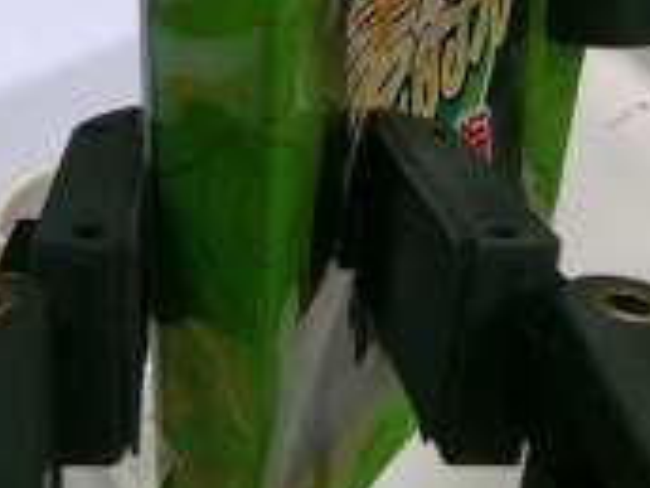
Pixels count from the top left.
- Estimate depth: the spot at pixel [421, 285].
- The depth is 9 centimetres.
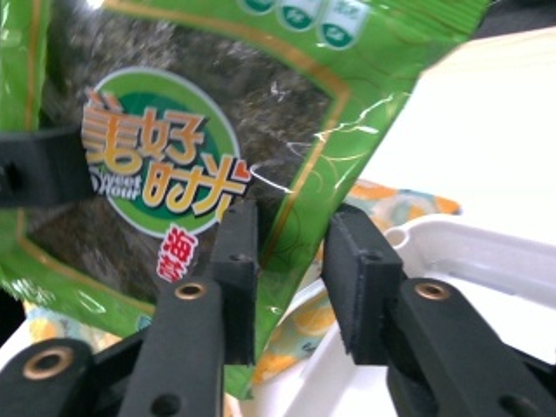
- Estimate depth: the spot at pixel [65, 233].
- The depth is 13 centimetres.
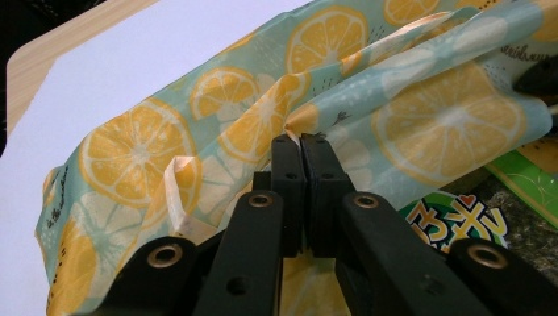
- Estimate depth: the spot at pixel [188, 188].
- The depth is 12 centimetres.
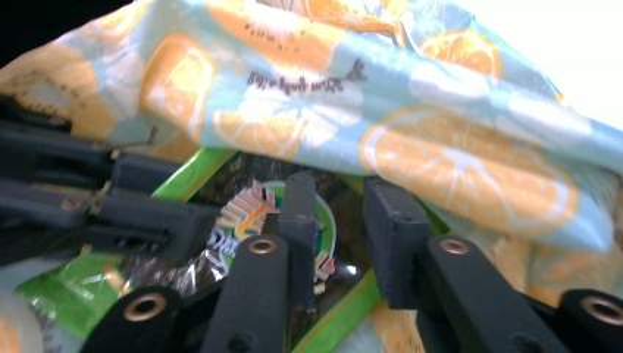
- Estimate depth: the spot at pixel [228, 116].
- The depth is 12 centimetres.
